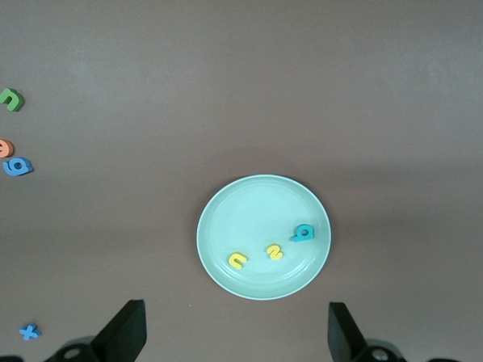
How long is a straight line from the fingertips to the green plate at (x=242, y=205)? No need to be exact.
roughly 12 in
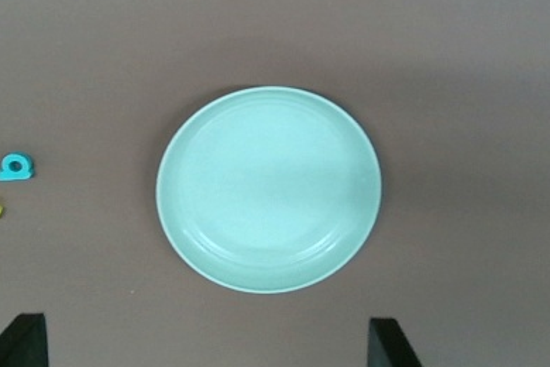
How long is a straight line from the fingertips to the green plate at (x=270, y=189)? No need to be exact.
roughly 13 in
